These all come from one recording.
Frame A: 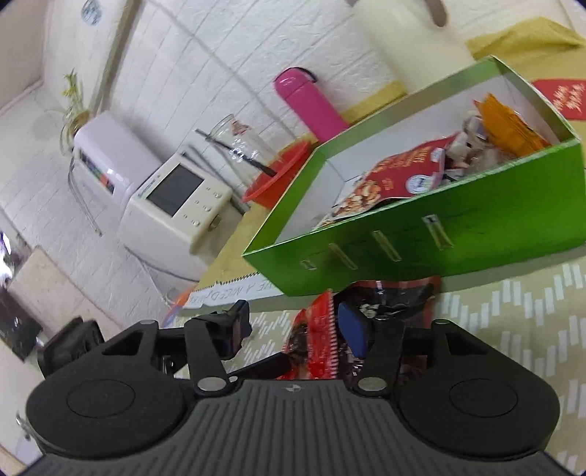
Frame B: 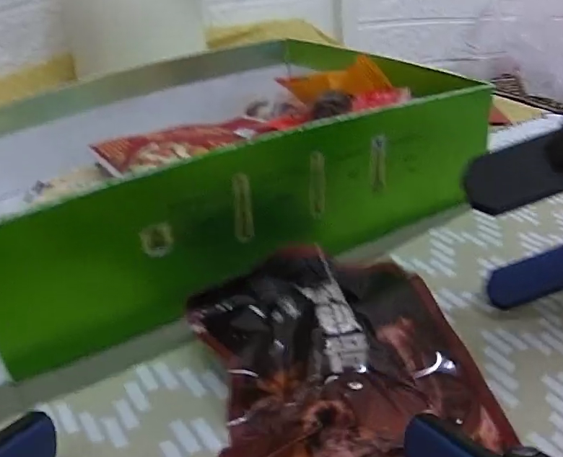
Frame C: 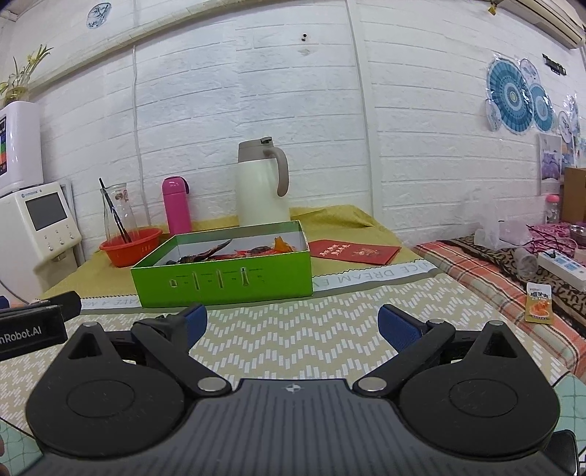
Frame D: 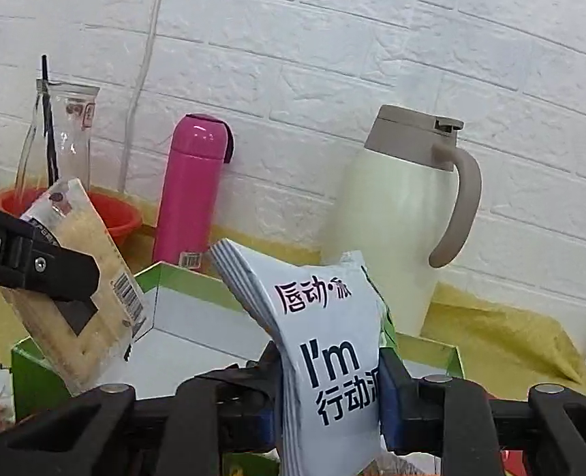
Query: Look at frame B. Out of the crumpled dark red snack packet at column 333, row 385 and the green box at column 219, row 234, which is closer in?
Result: The crumpled dark red snack packet is closer.
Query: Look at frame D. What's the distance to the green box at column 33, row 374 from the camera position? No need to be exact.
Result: Around 26 centimeters.
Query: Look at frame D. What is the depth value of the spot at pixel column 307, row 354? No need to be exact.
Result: Around 11 centimeters.
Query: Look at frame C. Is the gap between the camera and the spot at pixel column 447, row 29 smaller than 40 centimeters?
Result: no
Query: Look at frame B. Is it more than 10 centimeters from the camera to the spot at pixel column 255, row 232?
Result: yes
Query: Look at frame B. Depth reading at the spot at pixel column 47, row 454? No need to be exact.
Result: Approximately 12 centimeters.
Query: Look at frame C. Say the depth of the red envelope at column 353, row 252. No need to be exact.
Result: 55 centimeters or so.
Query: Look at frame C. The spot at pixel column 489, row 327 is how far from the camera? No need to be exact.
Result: 7 centimeters.
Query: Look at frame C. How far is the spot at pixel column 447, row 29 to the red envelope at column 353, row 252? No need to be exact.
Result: ~89 centimeters
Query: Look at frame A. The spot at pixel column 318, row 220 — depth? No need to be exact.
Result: The depth is 35 centimeters.
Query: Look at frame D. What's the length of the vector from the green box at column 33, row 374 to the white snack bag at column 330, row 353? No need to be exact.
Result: It's about 22 centimeters.
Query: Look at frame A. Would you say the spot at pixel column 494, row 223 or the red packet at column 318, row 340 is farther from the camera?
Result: It would be the red packet at column 318, row 340.
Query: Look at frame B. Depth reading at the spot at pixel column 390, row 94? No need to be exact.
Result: Looks like 31 centimeters.
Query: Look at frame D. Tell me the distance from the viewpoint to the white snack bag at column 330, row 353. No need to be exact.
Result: About 12 centimeters from the camera.
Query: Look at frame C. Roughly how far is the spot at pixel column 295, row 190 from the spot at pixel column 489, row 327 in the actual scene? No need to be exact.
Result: Straight line: 71 centimeters.
